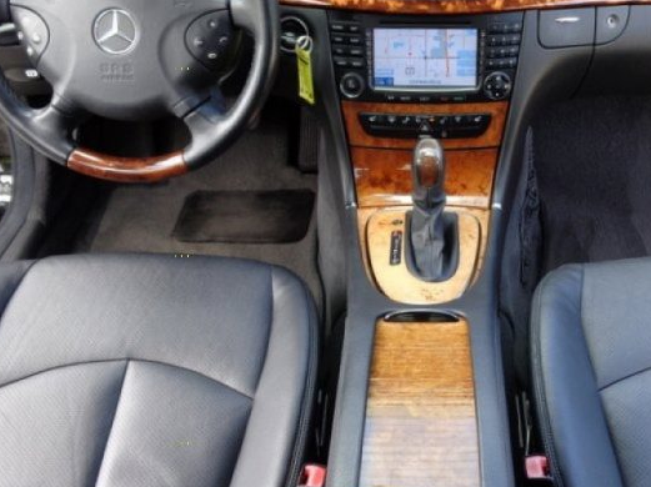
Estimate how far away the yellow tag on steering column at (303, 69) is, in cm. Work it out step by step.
Opposite edges: (303, 35), (306, 103)
True span ≈ 14.3 cm
Apparent span = √((306 - 303)² + (103 - 35)²) = 68 px
Focal length ≈ 700 px
Depth = focal length × true span / apparent span = 700 × 14.3 / 68 = 147.2 cm
